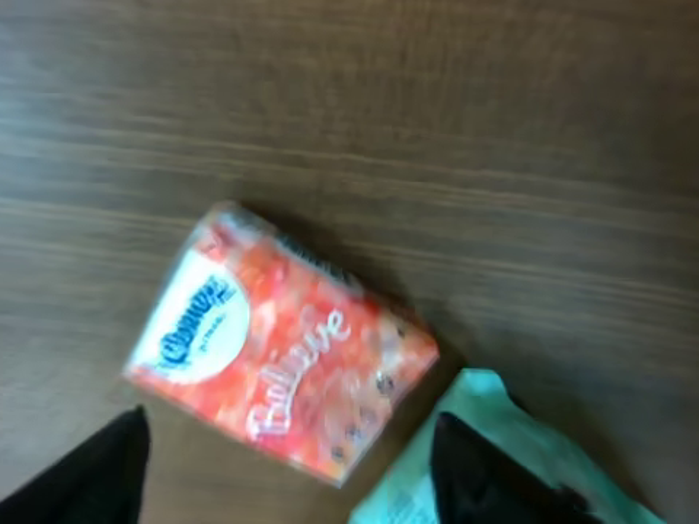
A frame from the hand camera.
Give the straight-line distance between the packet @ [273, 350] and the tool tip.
3 cm
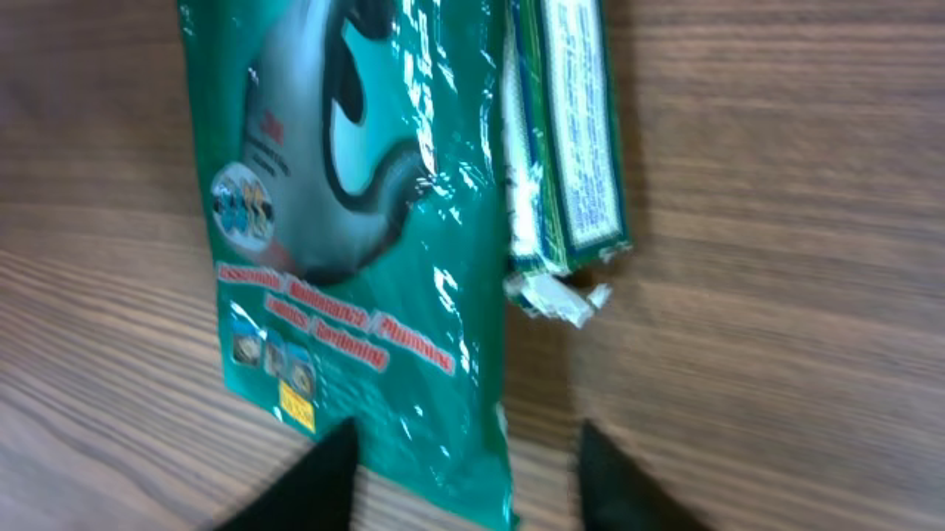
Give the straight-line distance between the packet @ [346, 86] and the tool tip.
9 cm
